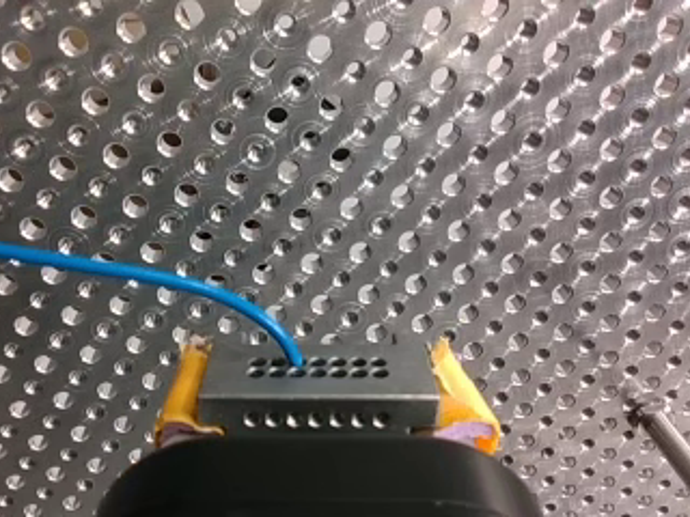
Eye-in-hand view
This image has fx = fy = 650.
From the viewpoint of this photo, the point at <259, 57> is 22.4 cm away.
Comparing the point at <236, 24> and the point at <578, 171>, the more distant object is the point at <578, 171>.
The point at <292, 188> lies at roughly 24.7 cm from the camera.
